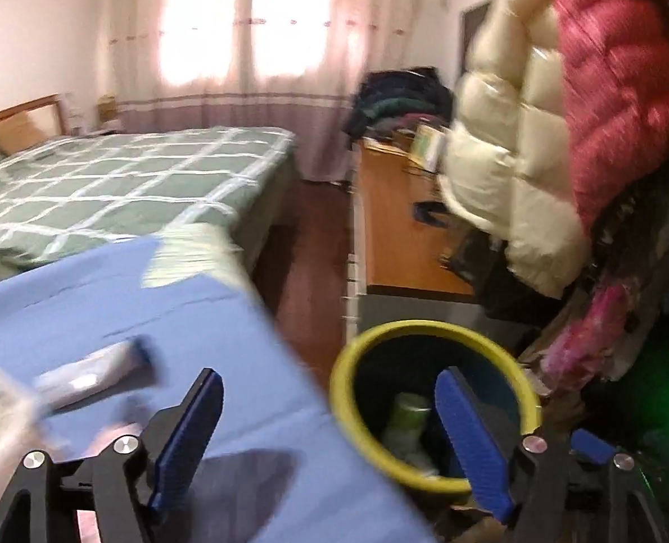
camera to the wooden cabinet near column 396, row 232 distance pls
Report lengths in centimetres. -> Approximately 96.6 centimetres
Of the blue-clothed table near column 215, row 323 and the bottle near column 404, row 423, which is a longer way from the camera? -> The bottle
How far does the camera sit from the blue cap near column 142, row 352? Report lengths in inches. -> Approximately 10.2 inches
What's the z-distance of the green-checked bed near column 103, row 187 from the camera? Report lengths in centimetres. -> Approximately 118.3 centimetres
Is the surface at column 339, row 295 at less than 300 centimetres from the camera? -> Yes
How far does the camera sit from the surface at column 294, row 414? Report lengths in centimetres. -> Approximately 25.6 centimetres
